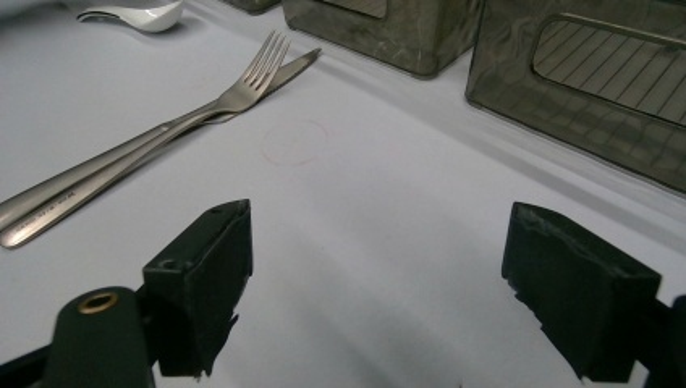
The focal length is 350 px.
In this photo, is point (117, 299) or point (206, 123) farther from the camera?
point (206, 123)

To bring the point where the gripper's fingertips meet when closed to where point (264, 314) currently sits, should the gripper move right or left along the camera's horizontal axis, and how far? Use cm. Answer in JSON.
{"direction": "left", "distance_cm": 4.0}

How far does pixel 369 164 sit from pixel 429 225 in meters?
0.048

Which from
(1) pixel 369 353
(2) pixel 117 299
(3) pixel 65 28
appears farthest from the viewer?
(3) pixel 65 28

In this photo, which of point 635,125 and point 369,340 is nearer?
point 369,340

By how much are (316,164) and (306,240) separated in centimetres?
4.8

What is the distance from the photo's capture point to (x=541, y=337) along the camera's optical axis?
12.3 centimetres

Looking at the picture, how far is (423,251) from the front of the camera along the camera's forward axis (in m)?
0.150

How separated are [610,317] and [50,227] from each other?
230mm

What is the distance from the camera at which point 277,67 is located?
0.797ft

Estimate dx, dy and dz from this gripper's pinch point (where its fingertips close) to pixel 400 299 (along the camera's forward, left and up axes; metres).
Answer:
(0.025, -0.014, -0.035)

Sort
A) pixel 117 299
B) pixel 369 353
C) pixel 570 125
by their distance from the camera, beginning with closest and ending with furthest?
pixel 117 299 → pixel 369 353 → pixel 570 125

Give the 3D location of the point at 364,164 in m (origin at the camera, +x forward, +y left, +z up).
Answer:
(0.187, -0.012, 0.016)

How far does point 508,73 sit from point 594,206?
0.256ft

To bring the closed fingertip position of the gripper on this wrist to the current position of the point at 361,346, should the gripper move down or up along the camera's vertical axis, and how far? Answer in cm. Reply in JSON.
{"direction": "down", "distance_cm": 4.9}

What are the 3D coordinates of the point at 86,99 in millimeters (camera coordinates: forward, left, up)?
(257, 189, 70)

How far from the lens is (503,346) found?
12.2cm

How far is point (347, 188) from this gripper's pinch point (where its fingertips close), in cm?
6.6

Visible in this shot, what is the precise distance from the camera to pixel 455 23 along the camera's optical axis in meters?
0.219

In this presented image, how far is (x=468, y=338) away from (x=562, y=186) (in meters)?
0.089

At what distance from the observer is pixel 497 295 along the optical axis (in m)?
0.134

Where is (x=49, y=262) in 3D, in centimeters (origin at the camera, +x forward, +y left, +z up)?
(16.5, 13.9, -3.3)

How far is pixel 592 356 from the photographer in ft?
0.220

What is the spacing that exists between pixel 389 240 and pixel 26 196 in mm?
193

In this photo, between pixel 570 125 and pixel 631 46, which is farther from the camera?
pixel 570 125

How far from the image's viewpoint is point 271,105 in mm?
229

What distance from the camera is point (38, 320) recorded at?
14.6 centimetres
